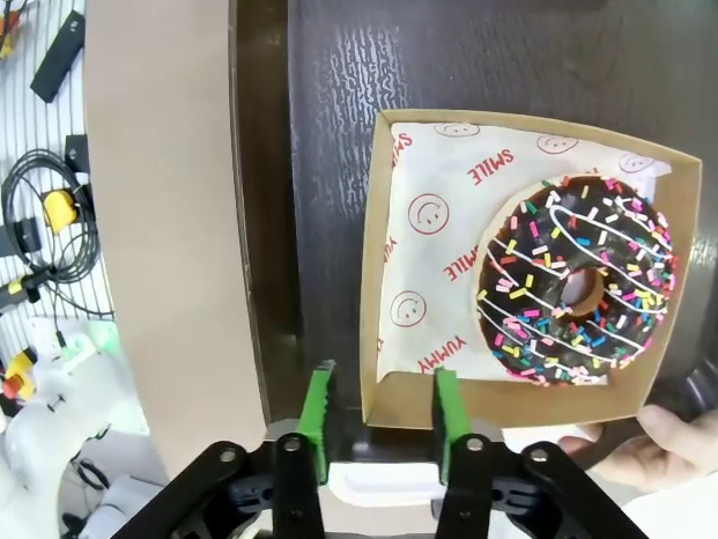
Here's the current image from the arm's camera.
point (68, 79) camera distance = 0.51 m
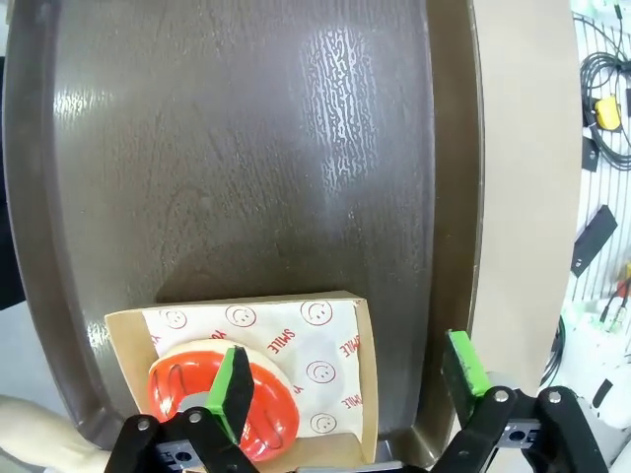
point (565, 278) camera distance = 0.44 m
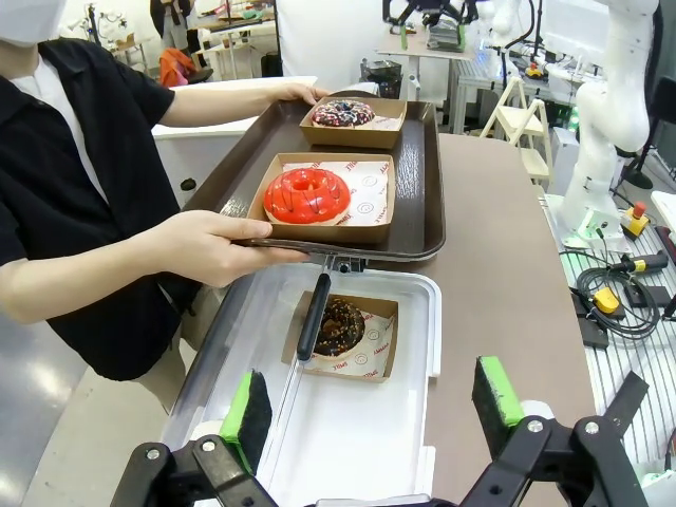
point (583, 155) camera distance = 0.80 m
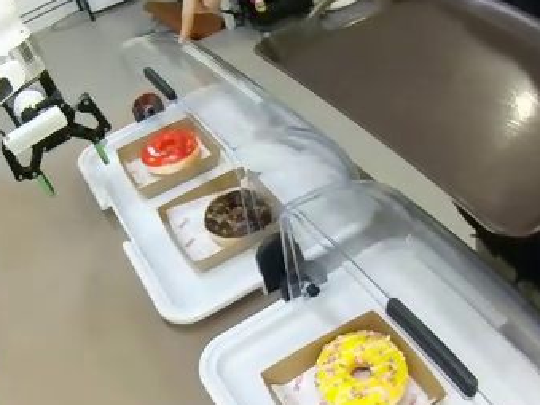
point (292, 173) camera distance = 0.65 m
